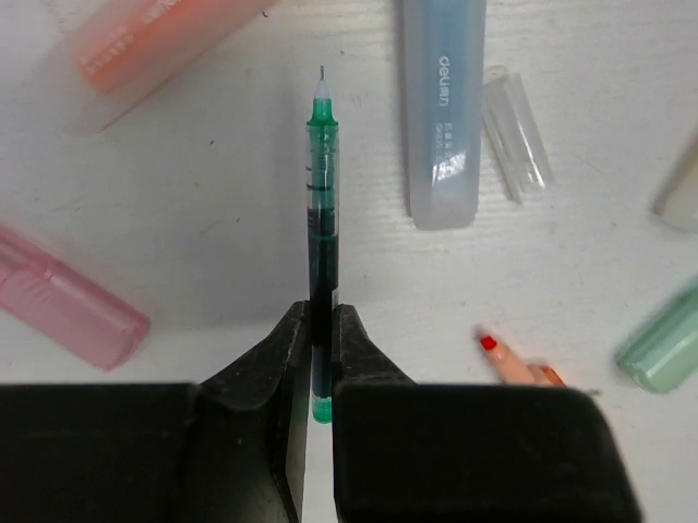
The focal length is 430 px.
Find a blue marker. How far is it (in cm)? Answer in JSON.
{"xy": [442, 121], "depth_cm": 13.2}
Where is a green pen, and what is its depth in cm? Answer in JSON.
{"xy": [322, 185], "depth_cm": 12.5}
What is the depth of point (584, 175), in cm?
15.6
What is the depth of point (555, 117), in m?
0.15
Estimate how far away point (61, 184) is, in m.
0.15
